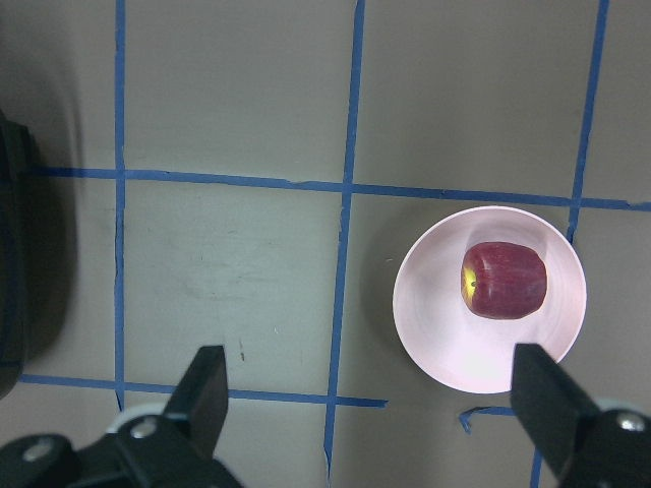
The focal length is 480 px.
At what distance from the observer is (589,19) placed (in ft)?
1.533

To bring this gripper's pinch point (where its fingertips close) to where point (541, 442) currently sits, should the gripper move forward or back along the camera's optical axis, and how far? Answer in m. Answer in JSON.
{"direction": "back", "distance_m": 0.035}

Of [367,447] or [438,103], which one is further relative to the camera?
[367,447]

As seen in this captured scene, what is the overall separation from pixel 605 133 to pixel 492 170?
0.119 meters

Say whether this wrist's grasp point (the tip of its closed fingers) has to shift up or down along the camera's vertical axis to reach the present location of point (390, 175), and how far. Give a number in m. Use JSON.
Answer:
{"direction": "up", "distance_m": 0.108}

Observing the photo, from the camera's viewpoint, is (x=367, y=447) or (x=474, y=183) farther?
(x=367, y=447)

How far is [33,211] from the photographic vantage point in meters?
0.502

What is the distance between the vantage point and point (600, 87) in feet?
1.565

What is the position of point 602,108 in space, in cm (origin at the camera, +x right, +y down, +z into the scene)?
(27.2, -13.6, 48.0)

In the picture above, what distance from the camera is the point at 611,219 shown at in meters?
0.497

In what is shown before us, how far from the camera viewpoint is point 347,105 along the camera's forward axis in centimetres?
48.2

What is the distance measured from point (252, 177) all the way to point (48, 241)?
9.08 inches

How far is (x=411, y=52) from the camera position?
47.4 centimetres

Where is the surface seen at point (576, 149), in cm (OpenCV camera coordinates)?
(24.8, -9.5, 48.7)

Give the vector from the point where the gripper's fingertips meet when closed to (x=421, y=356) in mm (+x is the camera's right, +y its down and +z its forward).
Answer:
(80, 81, 339)

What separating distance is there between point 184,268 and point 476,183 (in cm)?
32.1

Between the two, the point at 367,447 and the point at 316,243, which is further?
the point at 367,447

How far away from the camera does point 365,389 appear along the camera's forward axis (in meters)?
0.528

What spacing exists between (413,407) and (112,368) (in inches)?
13.29

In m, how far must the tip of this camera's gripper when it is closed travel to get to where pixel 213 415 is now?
0.054

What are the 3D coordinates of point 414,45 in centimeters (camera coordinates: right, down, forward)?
(8.0, -19.6, 47.3)

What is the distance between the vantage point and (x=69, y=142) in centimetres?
49.1

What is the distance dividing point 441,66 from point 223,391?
0.425 m

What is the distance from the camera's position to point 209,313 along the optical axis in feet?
1.695

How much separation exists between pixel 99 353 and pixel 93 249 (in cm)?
11.6
